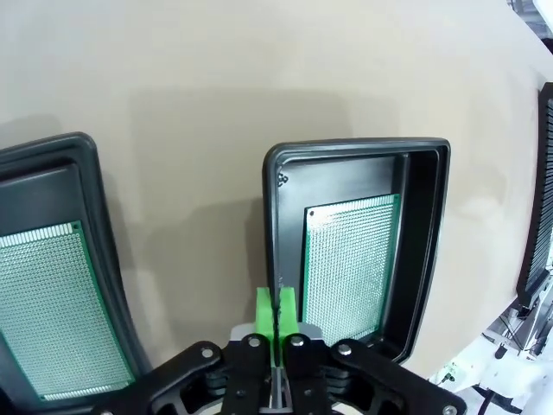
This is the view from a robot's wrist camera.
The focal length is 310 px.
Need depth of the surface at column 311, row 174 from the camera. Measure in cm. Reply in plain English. 16.8 centimetres, roughly.
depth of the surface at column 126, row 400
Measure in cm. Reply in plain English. 8.3 centimetres from the camera.
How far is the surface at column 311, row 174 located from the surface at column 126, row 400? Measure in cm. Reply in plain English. Around 13.8 centimetres, point to point.
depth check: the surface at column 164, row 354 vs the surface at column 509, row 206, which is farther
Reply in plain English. The more distant is the surface at column 509, row 206.
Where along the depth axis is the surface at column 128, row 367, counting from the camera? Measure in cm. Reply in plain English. Depth: 17.6 centimetres.
